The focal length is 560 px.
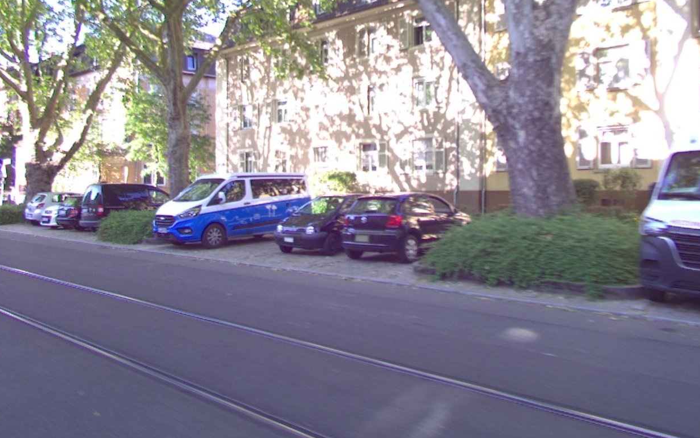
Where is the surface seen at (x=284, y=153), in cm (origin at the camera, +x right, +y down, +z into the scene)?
(-382, -370, 3259)

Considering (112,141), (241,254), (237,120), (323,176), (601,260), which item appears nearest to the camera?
(601,260)

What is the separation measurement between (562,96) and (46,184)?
2571 cm

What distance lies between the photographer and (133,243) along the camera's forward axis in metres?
16.9

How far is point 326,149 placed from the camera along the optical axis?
99.9 feet

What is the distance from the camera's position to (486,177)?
79.5 ft

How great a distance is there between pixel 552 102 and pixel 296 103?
23254 mm

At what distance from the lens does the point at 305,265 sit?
12086 mm

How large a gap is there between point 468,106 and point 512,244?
1624cm

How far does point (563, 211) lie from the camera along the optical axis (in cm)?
984

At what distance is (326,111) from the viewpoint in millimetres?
30142

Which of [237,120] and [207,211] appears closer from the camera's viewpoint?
[207,211]

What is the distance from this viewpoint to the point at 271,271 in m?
11.8

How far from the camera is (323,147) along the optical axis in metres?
30.4

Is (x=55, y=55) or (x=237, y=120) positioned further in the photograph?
(x=237, y=120)

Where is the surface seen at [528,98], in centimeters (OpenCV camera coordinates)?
(321, -211, 995)

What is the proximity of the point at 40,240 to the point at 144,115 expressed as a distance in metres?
21.6

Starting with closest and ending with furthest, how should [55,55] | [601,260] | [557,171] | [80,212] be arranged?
1. [601,260]
2. [557,171]
3. [80,212]
4. [55,55]

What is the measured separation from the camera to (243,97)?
3491 cm

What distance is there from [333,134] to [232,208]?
1497 centimetres

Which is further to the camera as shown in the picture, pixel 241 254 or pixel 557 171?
pixel 241 254

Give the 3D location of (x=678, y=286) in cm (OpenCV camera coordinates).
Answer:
(406, 80, 701)

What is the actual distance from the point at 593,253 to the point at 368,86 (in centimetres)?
2133
